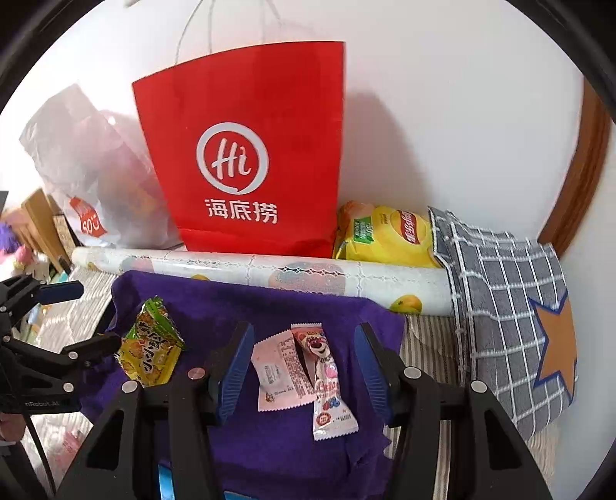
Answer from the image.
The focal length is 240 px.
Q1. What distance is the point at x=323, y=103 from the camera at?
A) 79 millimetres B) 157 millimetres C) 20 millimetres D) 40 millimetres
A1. B

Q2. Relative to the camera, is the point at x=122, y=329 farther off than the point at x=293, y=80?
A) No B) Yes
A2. B

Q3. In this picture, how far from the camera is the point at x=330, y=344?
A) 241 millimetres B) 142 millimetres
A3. A

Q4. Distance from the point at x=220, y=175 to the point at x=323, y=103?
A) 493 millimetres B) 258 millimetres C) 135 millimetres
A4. C

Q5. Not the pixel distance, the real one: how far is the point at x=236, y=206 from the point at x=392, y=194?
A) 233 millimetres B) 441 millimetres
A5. A

